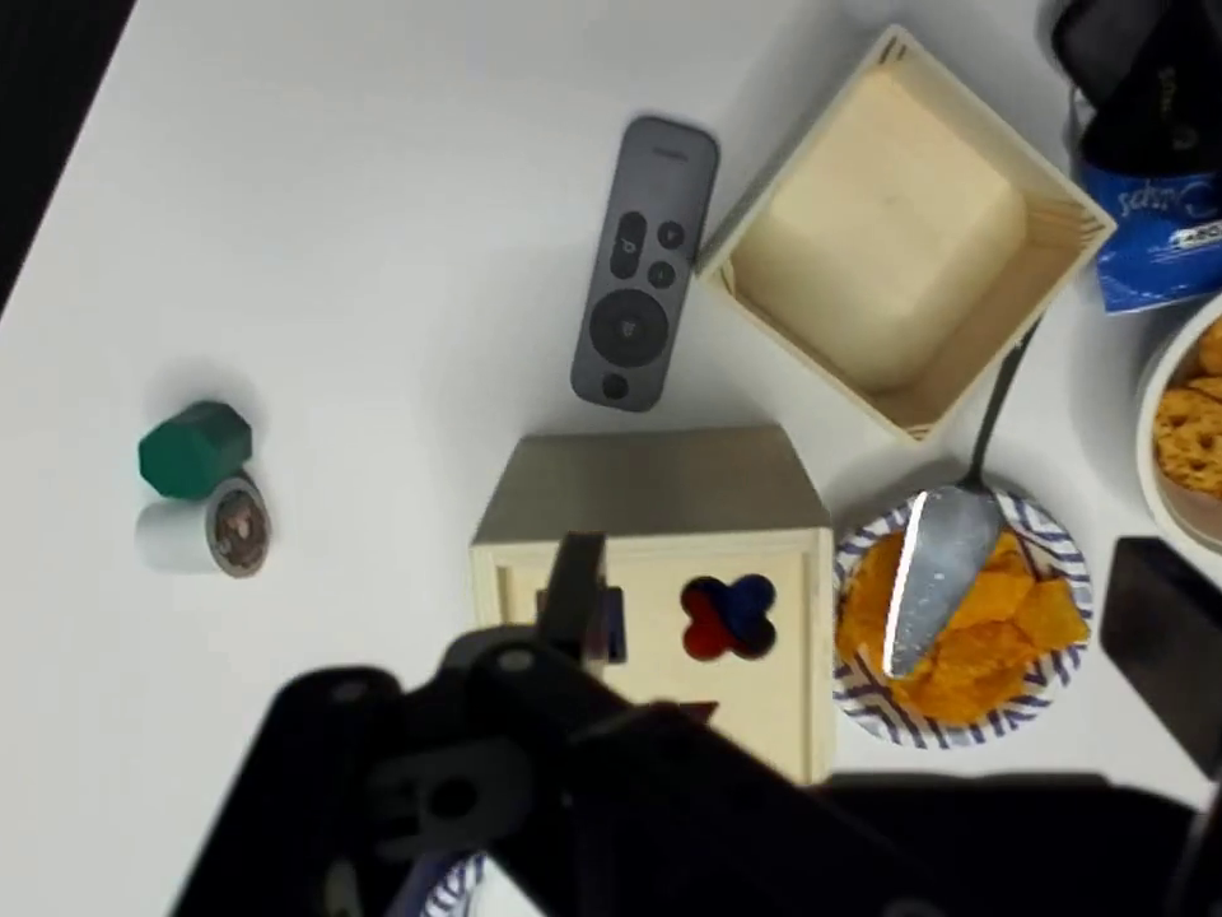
If this shot were displayed unmirrored, unlike a selfie preview, is the remote control on the right or left of the green block at (196, 447)?
Options: left | right

right

Suppose a coordinate system puts the green block at (196, 447) at a lower x than the remote control. Toward which image side, left or right, does x increase?
Options: right | left

right

